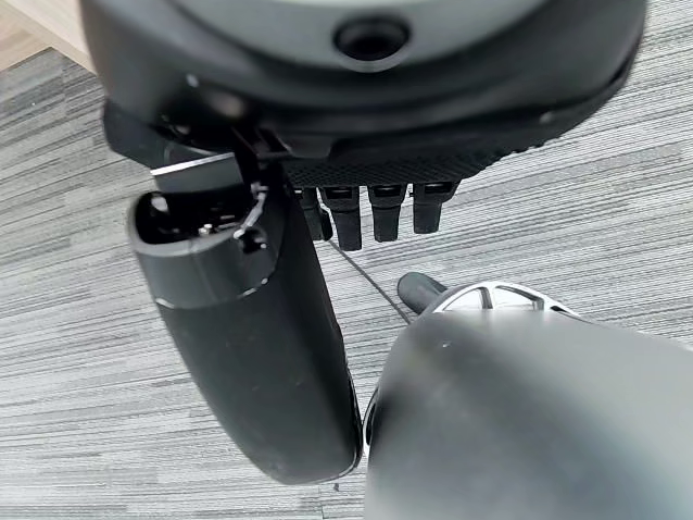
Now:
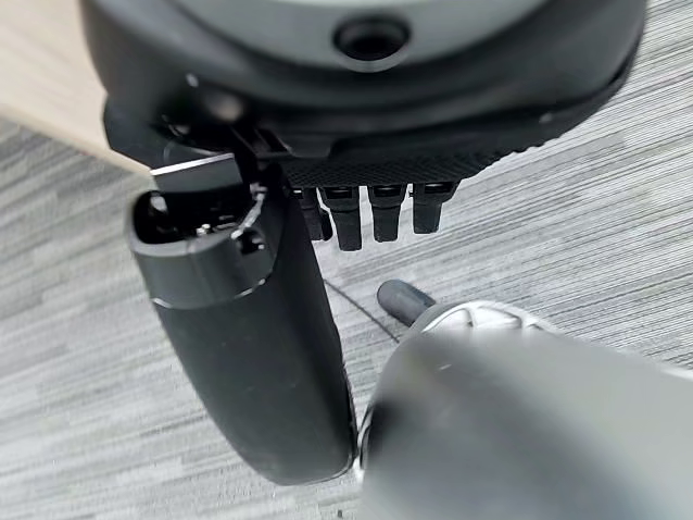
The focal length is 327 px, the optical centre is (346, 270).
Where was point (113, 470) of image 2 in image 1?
[122, 417]
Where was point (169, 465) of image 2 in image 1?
[177, 420]
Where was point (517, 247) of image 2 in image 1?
[559, 251]
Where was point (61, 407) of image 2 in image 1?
[78, 350]
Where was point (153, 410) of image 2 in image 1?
[167, 366]
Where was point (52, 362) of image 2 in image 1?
[74, 306]
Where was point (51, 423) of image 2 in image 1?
[67, 365]
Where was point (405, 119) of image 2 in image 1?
on the gripper
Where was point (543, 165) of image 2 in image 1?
[601, 167]
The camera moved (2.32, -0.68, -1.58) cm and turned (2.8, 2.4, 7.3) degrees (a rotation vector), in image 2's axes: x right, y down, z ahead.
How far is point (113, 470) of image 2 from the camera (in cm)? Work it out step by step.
In image 1: (122, 417)
Lens distortion: small
With the camera's turn undone = (122, 417) rotated by (-2.8, -2.4, -7.3) degrees = (118, 471)
Parallax in x = 118 - 113 = 5 px, too small to triangulate
Depth by eye ~ 68.5 cm
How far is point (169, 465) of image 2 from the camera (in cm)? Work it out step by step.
In image 1: (177, 420)
Lens distortion: small
With the camera's turn undone = (177, 420) rotated by (-2.8, -2.4, -7.3) degrees = (177, 466)
Parallax in x = 177 - 169 = 8 px, too small to triangulate
Depth by eye ~ 65.9 cm
